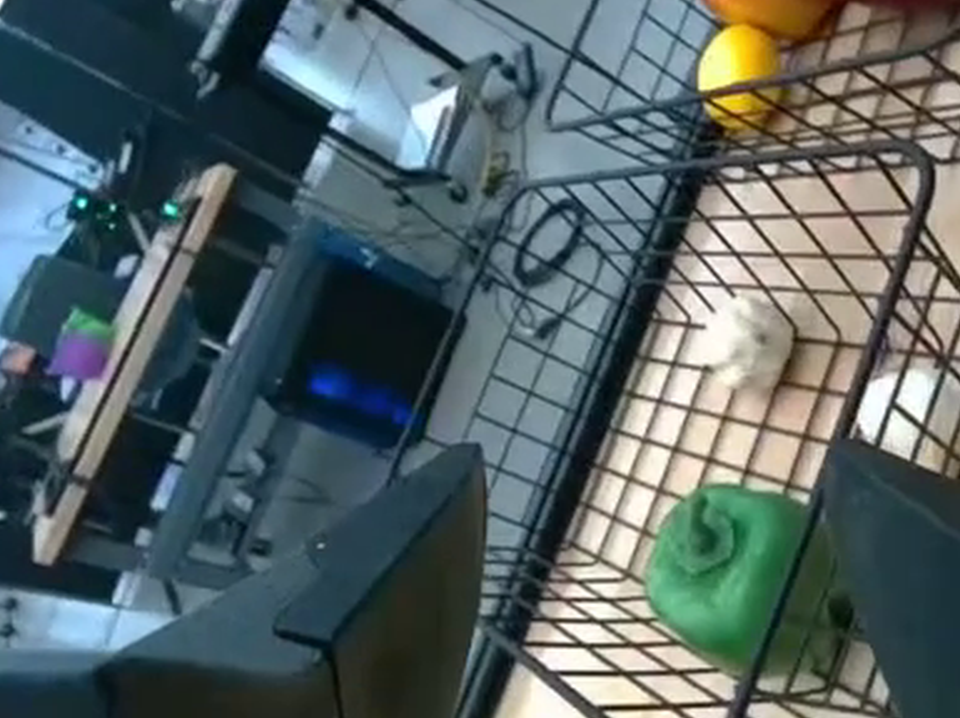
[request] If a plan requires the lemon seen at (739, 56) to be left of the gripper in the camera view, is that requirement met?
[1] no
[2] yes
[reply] [1] no
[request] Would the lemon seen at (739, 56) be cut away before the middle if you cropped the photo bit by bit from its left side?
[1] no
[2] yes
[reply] [1] no
